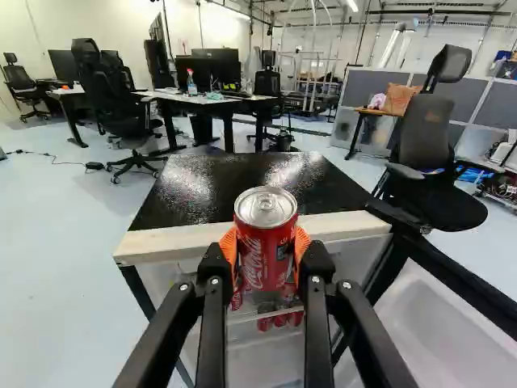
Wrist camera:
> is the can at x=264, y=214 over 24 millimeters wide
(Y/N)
Y.
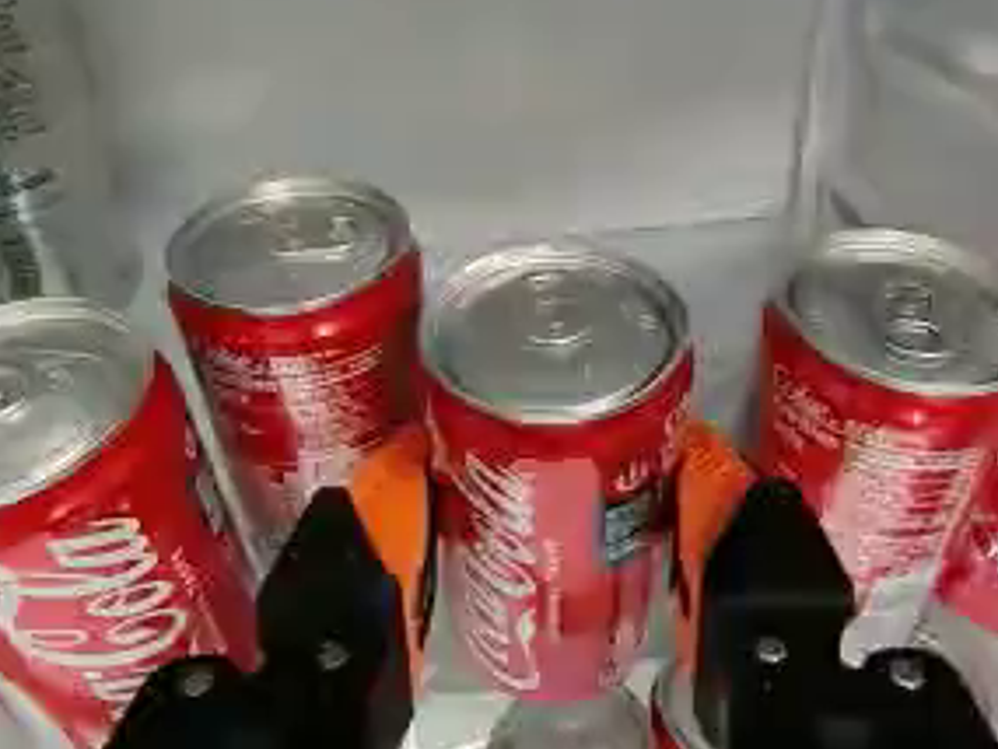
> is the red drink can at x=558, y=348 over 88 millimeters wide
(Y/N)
N.
